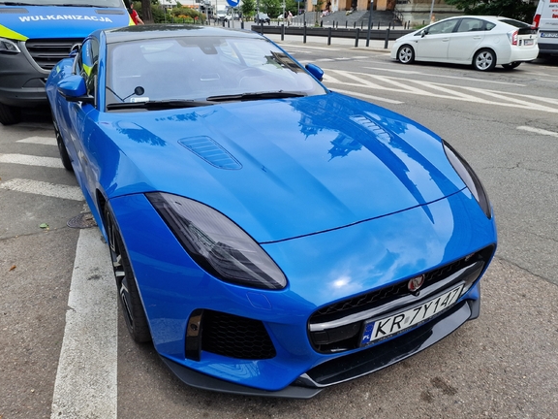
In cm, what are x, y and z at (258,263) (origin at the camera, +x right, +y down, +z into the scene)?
(-7, 19, 164)

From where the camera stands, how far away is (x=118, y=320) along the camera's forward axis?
8.07 ft

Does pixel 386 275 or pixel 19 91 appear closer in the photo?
pixel 386 275

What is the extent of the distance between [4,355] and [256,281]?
144cm

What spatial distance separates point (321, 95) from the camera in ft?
10.4

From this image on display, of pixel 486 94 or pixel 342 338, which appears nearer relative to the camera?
pixel 342 338

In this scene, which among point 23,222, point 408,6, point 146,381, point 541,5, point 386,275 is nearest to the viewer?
point 386,275

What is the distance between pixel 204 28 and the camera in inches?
146

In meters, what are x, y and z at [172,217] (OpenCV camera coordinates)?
(-0.41, 0.03, 1.79)

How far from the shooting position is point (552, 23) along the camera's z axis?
13514mm

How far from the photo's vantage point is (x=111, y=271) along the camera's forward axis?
9.64 ft

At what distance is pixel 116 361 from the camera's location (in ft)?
7.09

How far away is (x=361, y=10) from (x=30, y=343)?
5582 centimetres

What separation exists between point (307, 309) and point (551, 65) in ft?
52.5

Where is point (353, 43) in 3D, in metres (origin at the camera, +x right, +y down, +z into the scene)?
(3.62, -8.10, 22.68)

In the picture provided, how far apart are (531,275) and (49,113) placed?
7.12 m

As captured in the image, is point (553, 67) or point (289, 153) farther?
point (553, 67)

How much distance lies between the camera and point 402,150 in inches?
93.4

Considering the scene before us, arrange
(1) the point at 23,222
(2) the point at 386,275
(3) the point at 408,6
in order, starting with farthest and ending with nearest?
(3) the point at 408,6 → (1) the point at 23,222 → (2) the point at 386,275

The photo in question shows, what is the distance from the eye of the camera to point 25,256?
3.13 meters

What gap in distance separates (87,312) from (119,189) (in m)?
0.87

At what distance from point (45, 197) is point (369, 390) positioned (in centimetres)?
336

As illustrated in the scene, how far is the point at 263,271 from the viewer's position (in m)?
1.62
